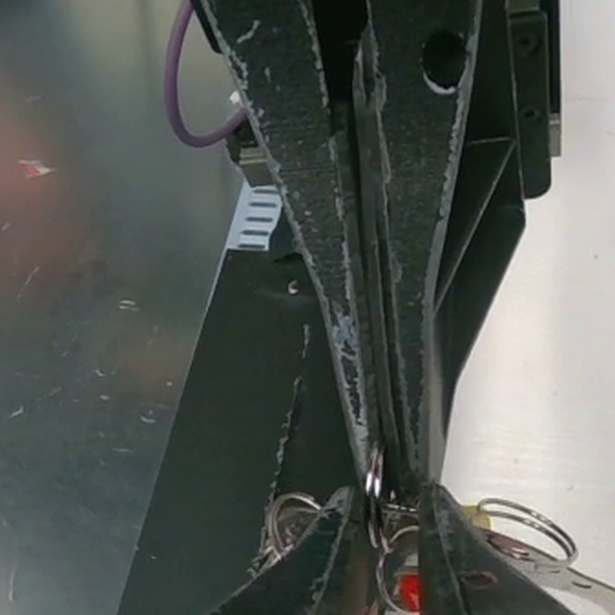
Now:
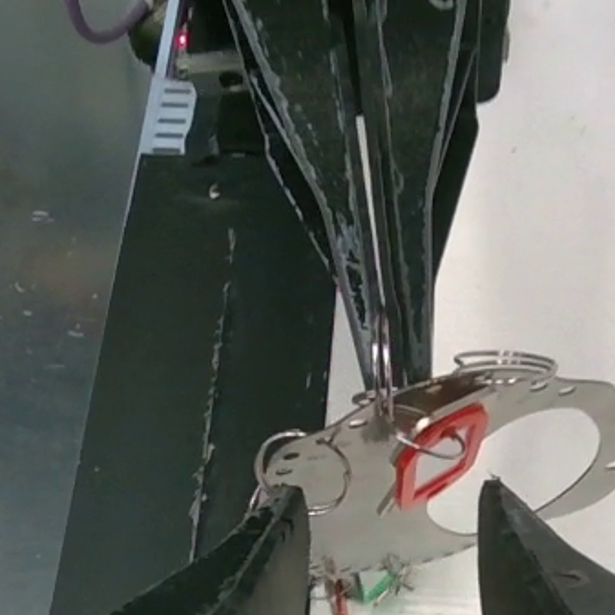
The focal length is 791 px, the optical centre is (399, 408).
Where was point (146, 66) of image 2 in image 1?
[238, 168]
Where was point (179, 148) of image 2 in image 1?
[263, 245]
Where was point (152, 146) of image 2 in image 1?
[238, 243]
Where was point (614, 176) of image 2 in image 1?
out of view
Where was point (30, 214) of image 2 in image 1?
[118, 303]
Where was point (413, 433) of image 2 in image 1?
moved
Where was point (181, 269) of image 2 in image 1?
[255, 361]
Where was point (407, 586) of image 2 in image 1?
out of view
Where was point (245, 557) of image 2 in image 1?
on the gripper
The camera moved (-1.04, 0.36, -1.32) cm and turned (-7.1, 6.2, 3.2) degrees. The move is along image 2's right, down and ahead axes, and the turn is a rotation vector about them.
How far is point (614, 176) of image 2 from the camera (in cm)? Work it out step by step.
Match in image 1: out of view, so can't triangulate
Estimated depth ≈ 48.8 cm
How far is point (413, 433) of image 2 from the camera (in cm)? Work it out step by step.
Match in image 1: it moved, so can't triangulate
Estimated depth ≈ 18.5 cm
